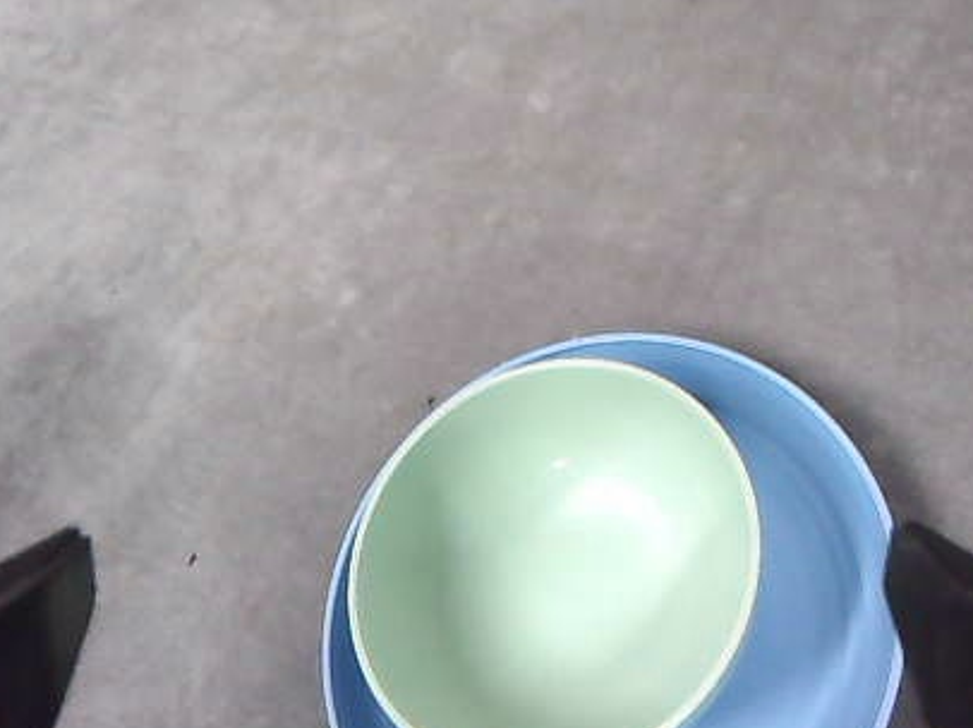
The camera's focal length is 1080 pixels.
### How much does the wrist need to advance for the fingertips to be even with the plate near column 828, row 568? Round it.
The plate near column 828, row 568: 8 in.

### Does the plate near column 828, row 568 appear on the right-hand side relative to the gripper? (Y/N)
Y

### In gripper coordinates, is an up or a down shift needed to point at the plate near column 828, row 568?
It's down in the gripper's frame.

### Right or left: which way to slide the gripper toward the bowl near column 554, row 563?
Should be right.

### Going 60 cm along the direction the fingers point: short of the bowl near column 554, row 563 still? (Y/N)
N

